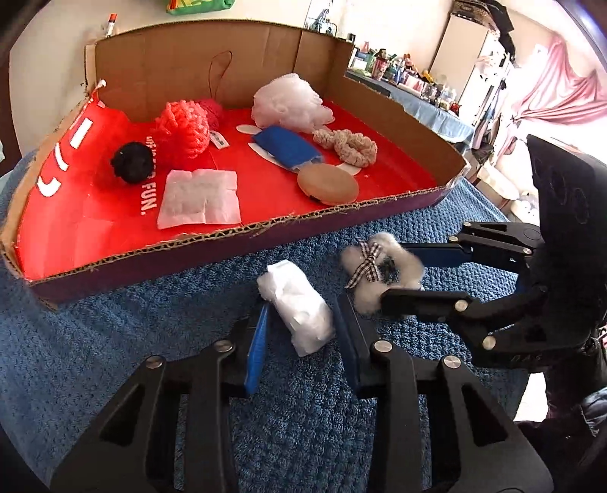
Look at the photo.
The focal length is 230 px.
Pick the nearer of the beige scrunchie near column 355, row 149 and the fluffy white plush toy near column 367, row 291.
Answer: The closer one is the fluffy white plush toy.
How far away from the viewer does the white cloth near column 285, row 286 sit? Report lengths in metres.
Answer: The white cloth near column 285, row 286 sits about 0.114 m away.
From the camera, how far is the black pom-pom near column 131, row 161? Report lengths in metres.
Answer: 0.134 m from the camera.
